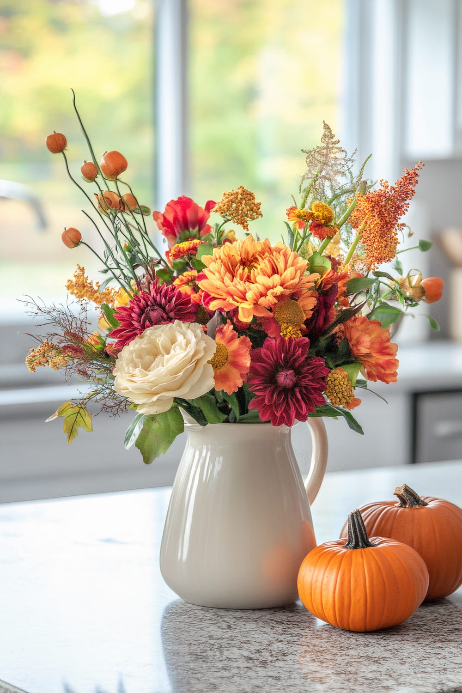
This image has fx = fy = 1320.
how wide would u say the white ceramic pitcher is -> Roughly 0.15 m.
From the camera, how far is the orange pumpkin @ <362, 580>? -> Roughly 1.27 m.
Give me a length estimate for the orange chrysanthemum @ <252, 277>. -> Roughly 0.11 m.
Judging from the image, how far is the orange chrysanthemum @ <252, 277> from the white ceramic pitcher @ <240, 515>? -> Roughly 0.25 m.
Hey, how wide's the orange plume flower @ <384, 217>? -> Roughly 0.05 m.
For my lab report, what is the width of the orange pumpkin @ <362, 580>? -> Roughly 0.13 m.
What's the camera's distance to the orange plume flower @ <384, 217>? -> Roughly 1.29 m.
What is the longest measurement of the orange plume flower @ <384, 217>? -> Roughly 0.11 m.
